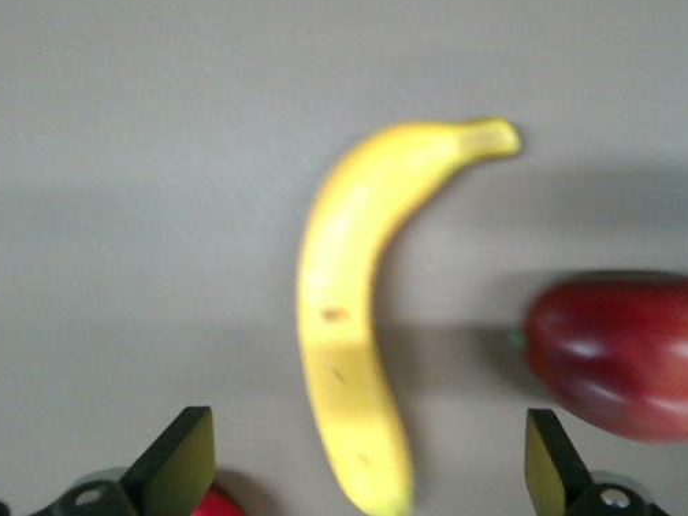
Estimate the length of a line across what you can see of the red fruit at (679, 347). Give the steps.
Physical size: about 6.0 cm
Opposite edges: (679, 277), (679, 438)
Size in pixels = 438 - 277 = 161 px
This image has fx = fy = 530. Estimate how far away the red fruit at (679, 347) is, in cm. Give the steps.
Distance = focal length * physical size / size in pixels = 530 * 6.0 / 161 = 19.8 cm
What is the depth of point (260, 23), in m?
0.259
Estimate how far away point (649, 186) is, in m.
0.235
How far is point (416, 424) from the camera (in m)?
0.262
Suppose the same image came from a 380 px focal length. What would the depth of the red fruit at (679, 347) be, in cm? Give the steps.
Distance = focal length * physical size / size in pixels = 380 * 6.0 / 161 = 14.2 cm
